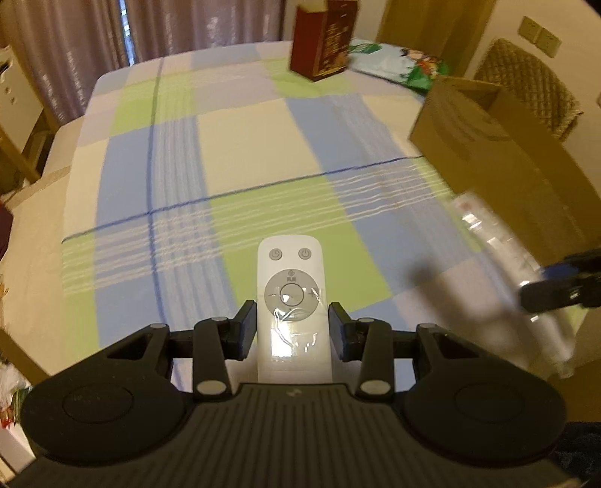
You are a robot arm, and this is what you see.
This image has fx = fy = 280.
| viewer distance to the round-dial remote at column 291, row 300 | 5.9 inches |
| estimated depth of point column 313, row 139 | 15.0 inches |
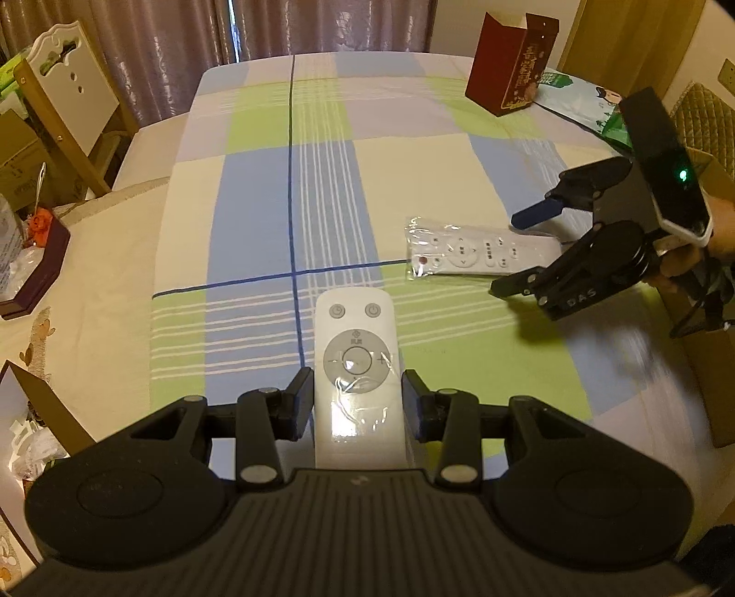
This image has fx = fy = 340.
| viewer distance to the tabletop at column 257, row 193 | 12.6 inches |
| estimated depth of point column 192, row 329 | 9.8 inches |
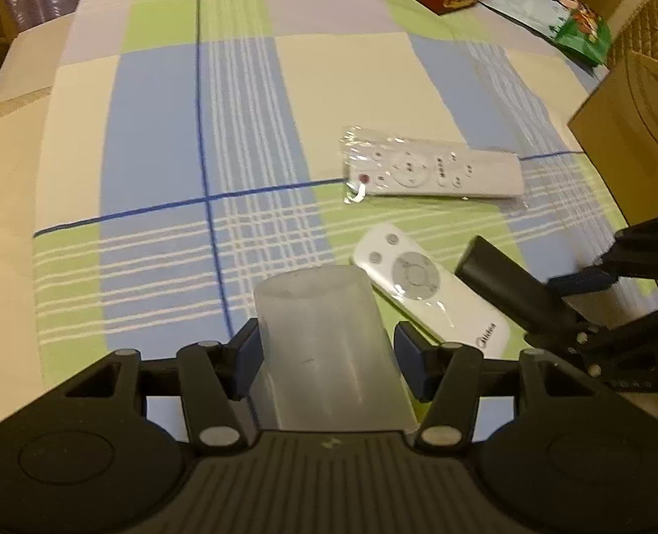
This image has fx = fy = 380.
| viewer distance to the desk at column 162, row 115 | 9.9 inches |
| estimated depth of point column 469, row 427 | 2.6 inches |
